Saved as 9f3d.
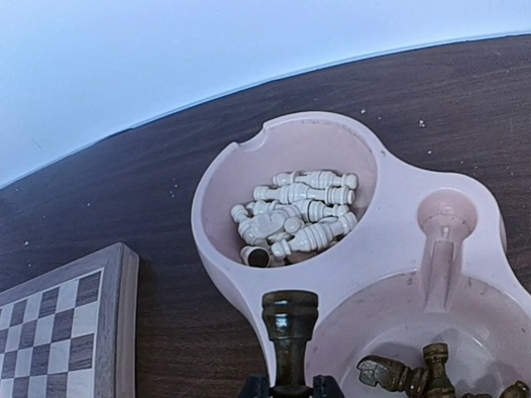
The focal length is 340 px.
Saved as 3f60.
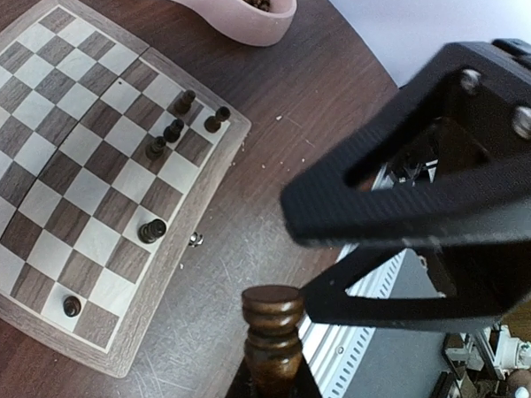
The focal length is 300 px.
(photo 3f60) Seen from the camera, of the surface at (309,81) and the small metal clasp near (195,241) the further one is the surface at (309,81).
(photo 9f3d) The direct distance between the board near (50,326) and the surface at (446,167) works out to 37.0cm.
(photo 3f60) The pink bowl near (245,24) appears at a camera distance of 34.9cm.
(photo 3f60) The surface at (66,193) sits 20.7cm from the camera.
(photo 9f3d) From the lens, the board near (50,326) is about 26.1cm away.
